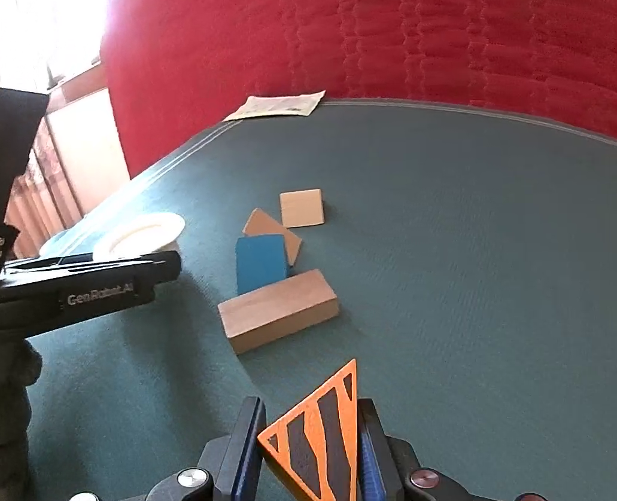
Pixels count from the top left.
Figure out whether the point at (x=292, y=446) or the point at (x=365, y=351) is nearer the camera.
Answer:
The point at (x=292, y=446)
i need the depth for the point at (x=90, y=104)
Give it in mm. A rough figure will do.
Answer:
About 1384mm
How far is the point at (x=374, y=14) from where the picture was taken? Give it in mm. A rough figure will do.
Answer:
About 496mm
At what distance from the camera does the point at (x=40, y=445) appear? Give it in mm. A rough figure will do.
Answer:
About 141mm
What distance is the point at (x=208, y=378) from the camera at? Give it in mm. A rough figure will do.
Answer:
About 170mm
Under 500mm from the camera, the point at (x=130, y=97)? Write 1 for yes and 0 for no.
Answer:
0
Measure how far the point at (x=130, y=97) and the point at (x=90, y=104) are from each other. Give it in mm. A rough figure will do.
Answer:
About 867mm
